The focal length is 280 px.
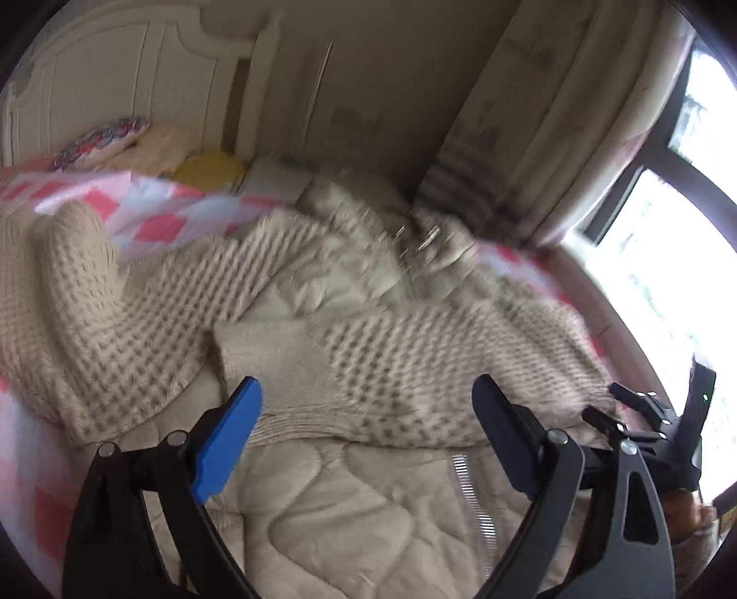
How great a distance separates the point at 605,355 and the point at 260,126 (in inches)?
51.17

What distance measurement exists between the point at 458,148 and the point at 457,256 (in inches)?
26.51

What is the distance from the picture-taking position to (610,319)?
0.462 m

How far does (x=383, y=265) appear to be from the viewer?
38.1 cm

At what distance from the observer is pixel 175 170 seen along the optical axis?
2.163ft

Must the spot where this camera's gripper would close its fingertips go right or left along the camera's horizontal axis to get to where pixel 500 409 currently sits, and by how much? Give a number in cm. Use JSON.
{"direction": "right", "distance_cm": 4.6}

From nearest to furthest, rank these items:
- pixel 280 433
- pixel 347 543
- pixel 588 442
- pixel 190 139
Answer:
pixel 347 543 → pixel 280 433 → pixel 588 442 → pixel 190 139

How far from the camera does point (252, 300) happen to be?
27.1 cm

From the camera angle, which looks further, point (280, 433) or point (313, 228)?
point (313, 228)

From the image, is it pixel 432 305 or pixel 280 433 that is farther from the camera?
pixel 432 305

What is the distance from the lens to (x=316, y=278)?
0.322m

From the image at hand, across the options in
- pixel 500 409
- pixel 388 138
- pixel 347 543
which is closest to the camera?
pixel 500 409

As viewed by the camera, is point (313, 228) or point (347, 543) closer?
point (347, 543)

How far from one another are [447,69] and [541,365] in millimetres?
1159

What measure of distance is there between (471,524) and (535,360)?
0.240 m

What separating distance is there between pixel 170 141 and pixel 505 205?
3.690ft

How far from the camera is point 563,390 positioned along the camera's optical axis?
0.297 m

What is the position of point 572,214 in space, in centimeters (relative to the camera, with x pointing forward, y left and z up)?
(54.2, -51.1, 22.3)

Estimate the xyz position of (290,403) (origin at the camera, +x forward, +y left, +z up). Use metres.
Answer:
(0.208, 0.058, -0.076)

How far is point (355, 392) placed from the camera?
0.233m

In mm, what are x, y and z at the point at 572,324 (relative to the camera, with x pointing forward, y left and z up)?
(420, -378, -35)

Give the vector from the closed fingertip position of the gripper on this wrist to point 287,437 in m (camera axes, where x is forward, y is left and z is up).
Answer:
(0.056, 0.057, -0.062)

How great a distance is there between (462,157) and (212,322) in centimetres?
95.8

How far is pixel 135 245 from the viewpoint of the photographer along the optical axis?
0.259 m

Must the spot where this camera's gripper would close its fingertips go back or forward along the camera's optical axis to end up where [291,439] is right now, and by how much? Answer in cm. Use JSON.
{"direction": "forward", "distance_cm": 5.6}

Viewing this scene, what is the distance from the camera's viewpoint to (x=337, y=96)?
880 mm

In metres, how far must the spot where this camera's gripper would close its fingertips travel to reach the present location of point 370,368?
0.127
